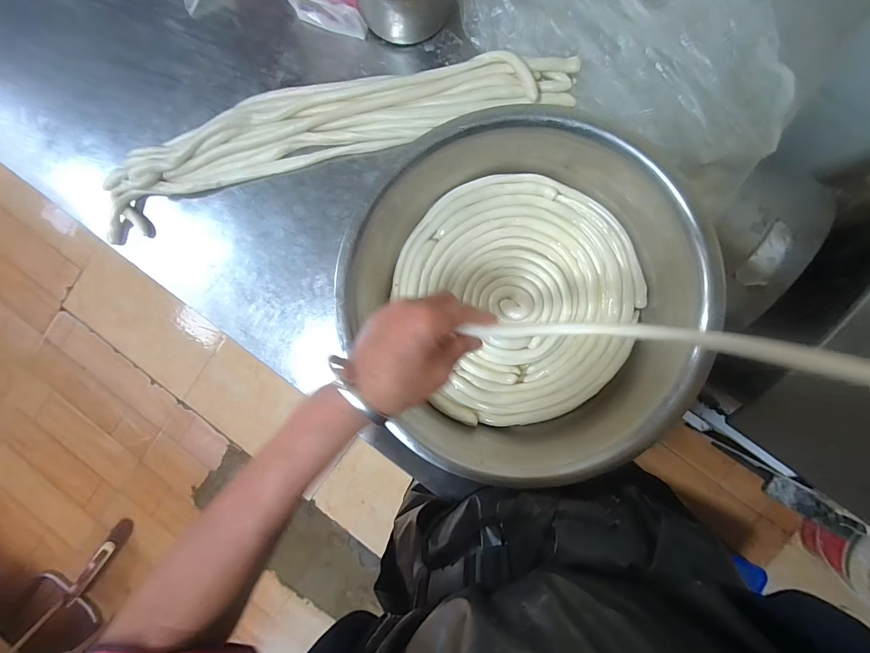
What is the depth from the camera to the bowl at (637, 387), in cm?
40.8
